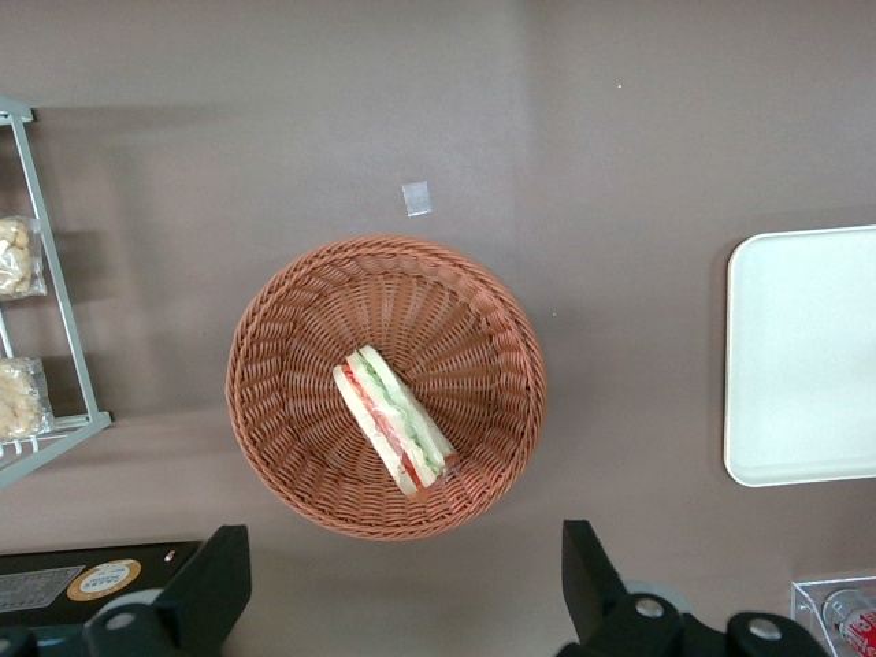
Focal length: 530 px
With a close-up lens at one fixed working distance, which of the basket at (408, 297) or the sandwich would take less scanning to image completely?
The sandwich

If one were laid flat on top of the other, which could end up completely hidden from above, the sandwich or the basket at (408, 297)?
The sandwich

